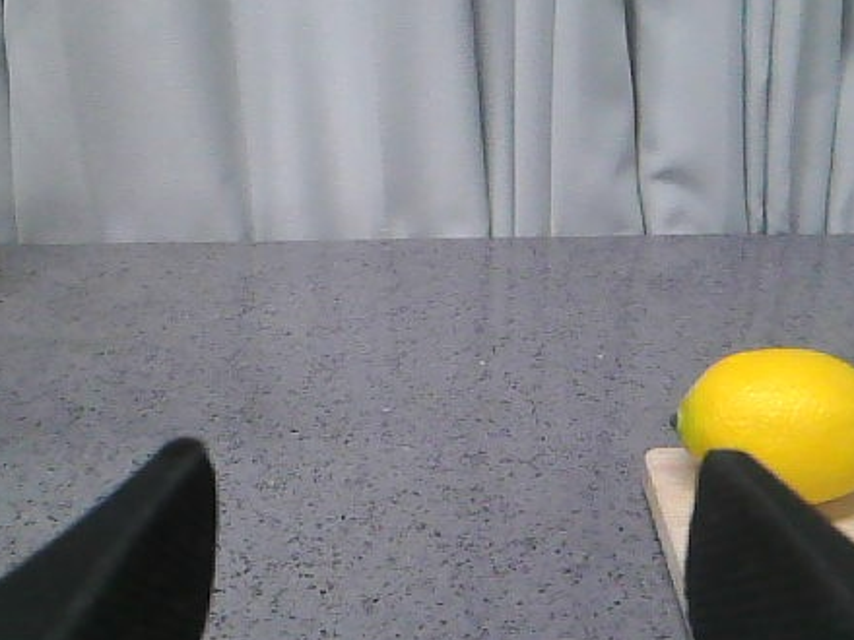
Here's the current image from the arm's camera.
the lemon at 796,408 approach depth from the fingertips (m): 0.247
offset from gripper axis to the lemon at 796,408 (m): right 0.143 and down 0.132
